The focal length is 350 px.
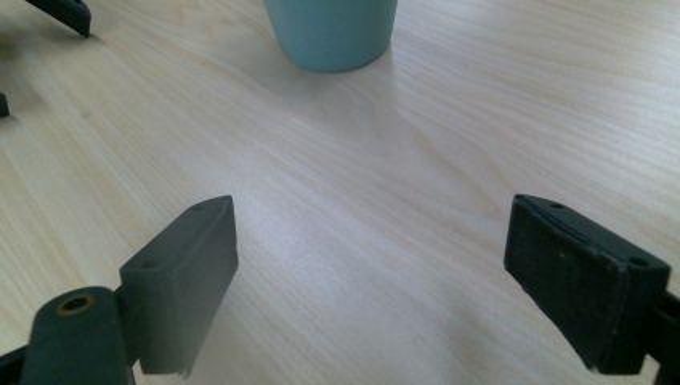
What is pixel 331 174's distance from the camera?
16.2 cm

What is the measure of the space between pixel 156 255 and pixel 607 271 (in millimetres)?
85

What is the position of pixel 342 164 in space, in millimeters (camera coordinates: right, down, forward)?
(1, -13, 165)

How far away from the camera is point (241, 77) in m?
0.205

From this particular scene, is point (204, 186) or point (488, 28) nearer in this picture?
point (204, 186)

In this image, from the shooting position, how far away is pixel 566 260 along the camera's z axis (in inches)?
2.90

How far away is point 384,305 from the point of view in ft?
0.419

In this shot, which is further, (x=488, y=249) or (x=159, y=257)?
(x=488, y=249)

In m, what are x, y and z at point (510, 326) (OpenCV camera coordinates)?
(0.060, 0.047, 0.121)

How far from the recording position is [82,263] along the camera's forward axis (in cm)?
14.3

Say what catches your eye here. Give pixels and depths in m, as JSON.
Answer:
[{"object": "mug", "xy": [332, 31], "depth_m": 0.178}]

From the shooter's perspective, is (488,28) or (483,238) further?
(488,28)

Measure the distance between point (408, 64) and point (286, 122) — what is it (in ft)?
0.264

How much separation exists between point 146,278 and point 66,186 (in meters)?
0.144

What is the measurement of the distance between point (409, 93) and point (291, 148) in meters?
0.072

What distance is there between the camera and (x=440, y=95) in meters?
0.187

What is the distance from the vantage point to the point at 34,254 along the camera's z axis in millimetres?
147

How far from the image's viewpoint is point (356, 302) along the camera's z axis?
129 millimetres
